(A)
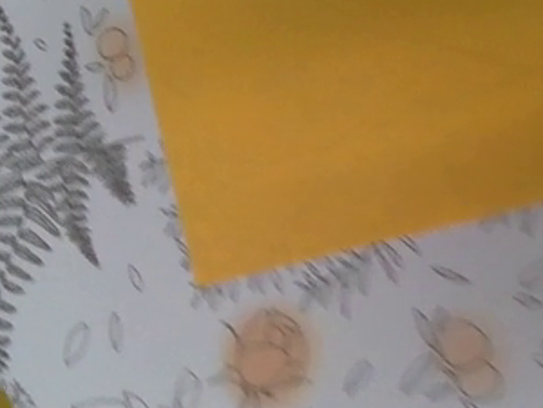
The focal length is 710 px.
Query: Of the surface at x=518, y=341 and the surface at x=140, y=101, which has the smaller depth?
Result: the surface at x=518, y=341
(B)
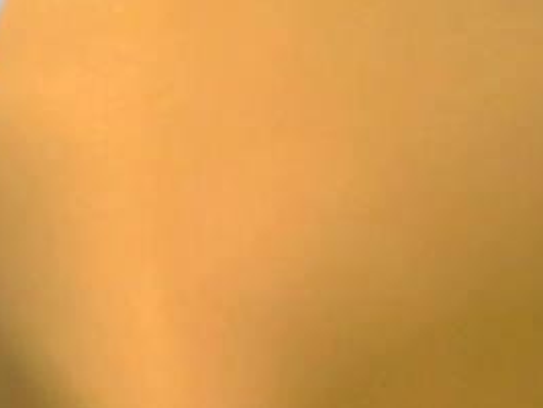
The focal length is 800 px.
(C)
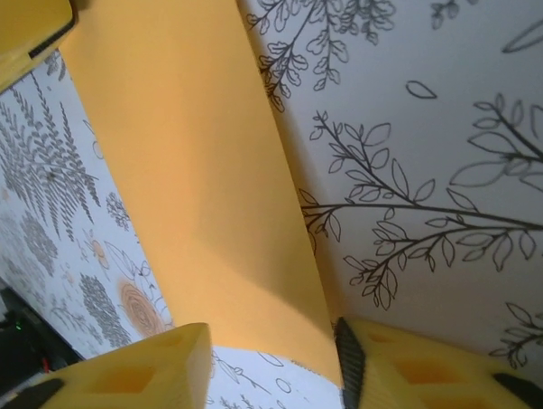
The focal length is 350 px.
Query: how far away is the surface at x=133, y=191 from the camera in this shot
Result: 0.140 meters
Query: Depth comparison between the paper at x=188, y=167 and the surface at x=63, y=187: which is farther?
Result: the surface at x=63, y=187
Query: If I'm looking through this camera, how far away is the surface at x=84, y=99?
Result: 0.139 meters
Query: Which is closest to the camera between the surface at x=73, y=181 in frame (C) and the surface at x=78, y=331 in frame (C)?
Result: the surface at x=73, y=181 in frame (C)
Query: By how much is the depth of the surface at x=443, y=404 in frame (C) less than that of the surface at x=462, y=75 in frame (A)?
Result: 0.077 meters
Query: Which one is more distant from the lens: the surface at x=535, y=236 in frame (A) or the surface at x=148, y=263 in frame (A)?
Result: the surface at x=148, y=263 in frame (A)
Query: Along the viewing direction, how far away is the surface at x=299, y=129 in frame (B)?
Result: 0.074 meters
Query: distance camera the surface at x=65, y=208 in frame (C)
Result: 0.202 meters
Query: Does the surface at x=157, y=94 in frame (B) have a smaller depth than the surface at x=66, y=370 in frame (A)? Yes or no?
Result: yes
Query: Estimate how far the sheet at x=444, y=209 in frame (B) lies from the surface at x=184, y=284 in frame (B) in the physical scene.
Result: 0.035 meters
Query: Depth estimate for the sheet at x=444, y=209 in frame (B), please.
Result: 0.065 meters
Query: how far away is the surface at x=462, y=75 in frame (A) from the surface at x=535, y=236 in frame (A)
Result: 0.035 meters
